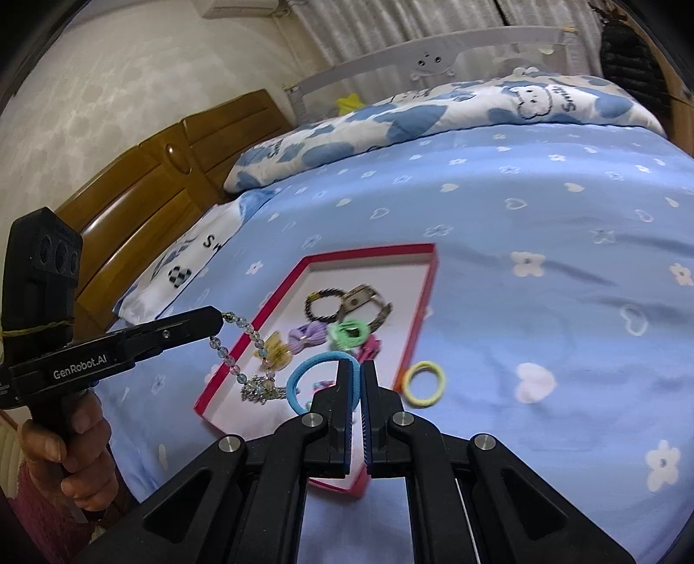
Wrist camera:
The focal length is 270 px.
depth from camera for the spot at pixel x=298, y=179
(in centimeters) 93.0
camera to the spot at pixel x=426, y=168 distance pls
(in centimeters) 55.7
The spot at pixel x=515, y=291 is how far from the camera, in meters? 0.239
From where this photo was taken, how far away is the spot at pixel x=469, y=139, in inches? 24.8
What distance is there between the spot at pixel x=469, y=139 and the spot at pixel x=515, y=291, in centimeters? 63.1
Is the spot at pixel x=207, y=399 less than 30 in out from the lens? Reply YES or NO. YES
